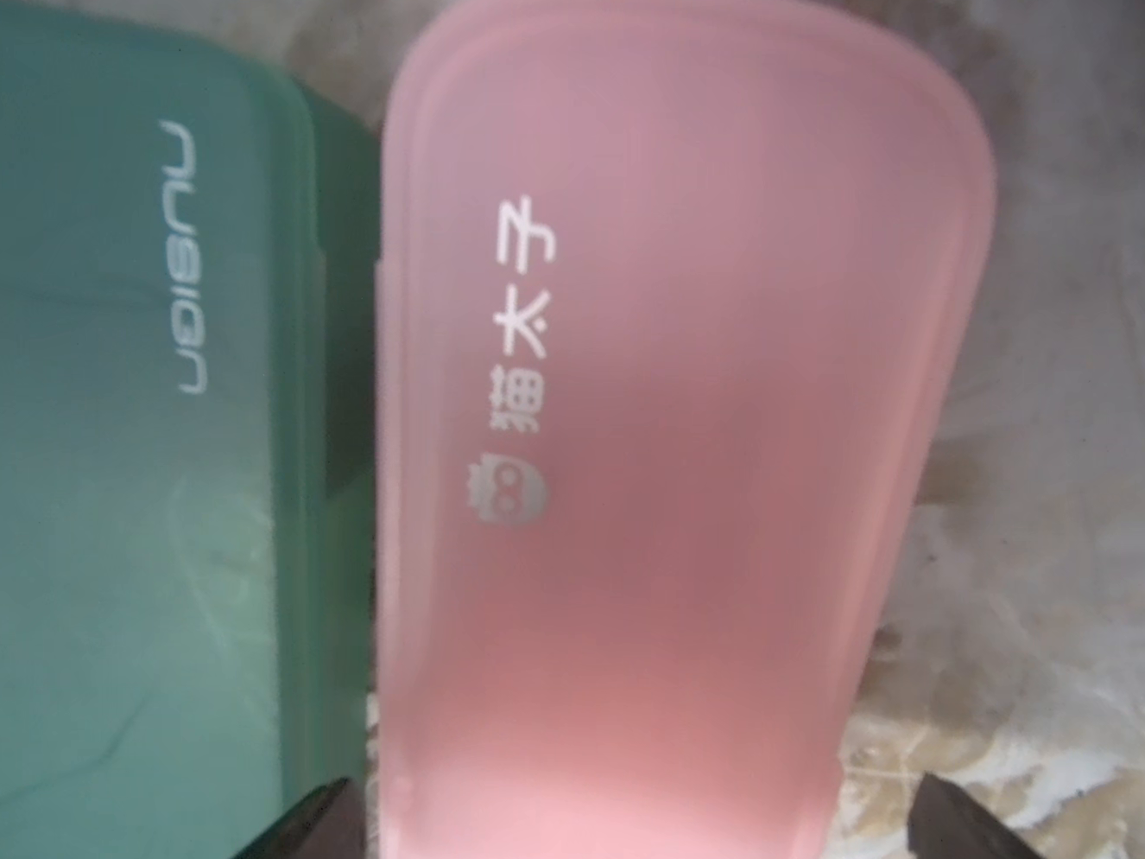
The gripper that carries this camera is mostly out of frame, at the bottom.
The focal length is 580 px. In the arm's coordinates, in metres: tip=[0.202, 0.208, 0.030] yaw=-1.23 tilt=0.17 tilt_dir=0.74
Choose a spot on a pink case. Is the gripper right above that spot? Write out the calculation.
Pink case: pixel (693, 181)
Going straight down, the gripper lands at: (642, 809)
Offset right in the picture ~ 0.005 m
Offset up in the picture ~ 0.087 m
Picture right, in the arm's axes = (cos(yaw), sin(yaw)) = (cos(-1.23), sin(-1.23)) = (0.334, -0.942)
Picture up, in the arm's axes = (-sin(yaw), cos(yaw)) = (0.942, 0.334)
Move = offset right * picture right + offset up * picture up = 0.005 * (0.334, -0.942) + 0.087 * (0.942, 0.334) = (0.084, 0.024) m
New position = tip + move = (0.202, 0.208) + (0.084, 0.024) = (0.286, 0.232) m
Length of the move = sqrt(0.084**2 + 0.024**2) = 0.087 m
Lined up (within 0.02 m)? 0.087 >= 0.02, so no
